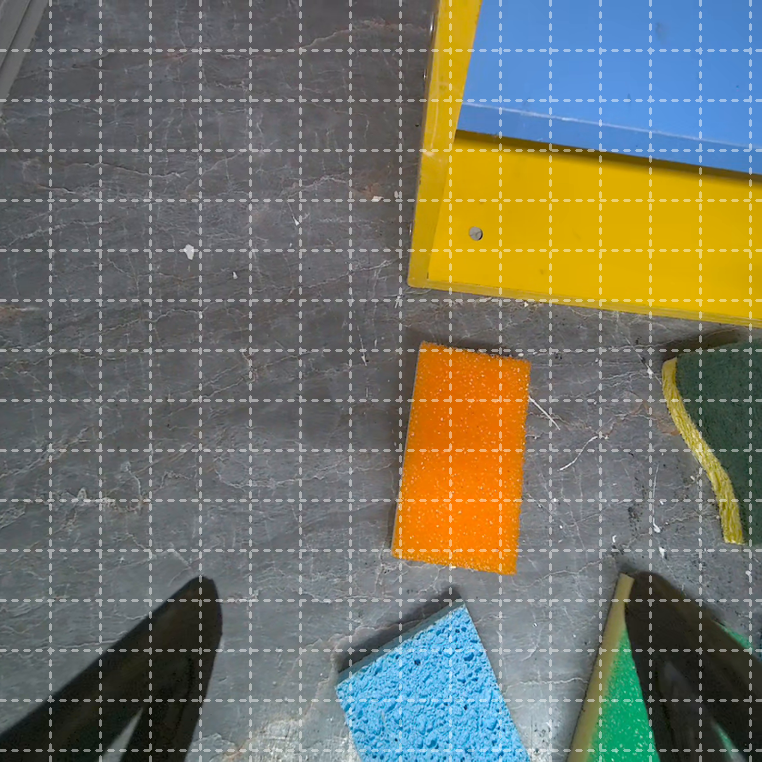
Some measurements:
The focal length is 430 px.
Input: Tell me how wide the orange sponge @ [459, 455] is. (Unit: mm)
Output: ~68 mm
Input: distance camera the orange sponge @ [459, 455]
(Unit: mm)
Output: ~242 mm
